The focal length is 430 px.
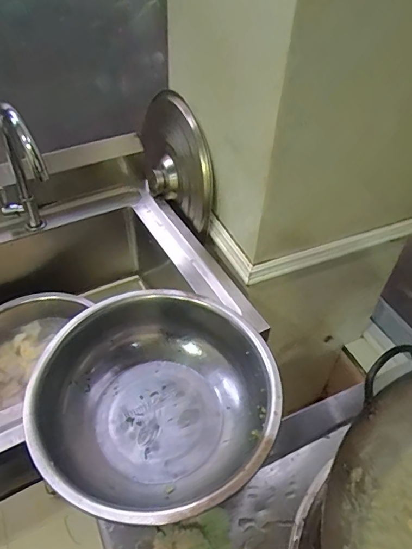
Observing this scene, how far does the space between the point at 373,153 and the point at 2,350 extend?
37.53 inches

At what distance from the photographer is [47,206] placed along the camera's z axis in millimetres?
1078

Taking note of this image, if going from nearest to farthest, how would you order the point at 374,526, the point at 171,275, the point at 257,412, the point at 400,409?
the point at 374,526, the point at 400,409, the point at 257,412, the point at 171,275

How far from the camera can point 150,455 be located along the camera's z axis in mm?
624

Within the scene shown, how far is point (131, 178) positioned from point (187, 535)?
2.843ft

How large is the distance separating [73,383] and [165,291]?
205 millimetres

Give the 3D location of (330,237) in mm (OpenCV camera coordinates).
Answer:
(278, -82, 959)

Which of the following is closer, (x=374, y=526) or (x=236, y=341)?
(x=374, y=526)

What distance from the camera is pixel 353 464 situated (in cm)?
49.6

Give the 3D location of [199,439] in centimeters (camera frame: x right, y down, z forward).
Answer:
(-1.0, 24.6, 64.3)

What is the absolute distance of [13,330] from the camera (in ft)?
3.527

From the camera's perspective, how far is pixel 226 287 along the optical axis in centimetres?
93.4

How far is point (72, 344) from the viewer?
0.680m

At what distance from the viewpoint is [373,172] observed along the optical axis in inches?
35.12

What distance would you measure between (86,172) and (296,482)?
0.841m

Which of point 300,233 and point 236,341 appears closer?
point 236,341

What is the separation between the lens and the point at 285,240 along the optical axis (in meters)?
0.918

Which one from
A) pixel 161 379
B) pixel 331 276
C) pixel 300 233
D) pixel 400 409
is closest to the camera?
pixel 400 409

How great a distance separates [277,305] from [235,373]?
1.219ft

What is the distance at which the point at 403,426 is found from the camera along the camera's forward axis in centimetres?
54.9

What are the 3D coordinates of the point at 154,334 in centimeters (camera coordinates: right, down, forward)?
(-8.7, 10.1, 72.7)

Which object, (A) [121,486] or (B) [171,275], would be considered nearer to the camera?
(A) [121,486]

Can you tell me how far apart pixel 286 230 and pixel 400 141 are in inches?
11.18
